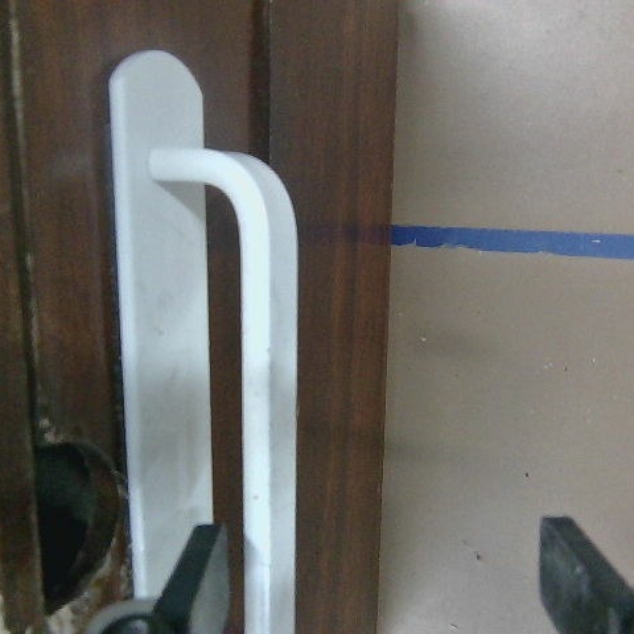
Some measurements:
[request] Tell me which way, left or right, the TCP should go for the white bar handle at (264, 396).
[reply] left
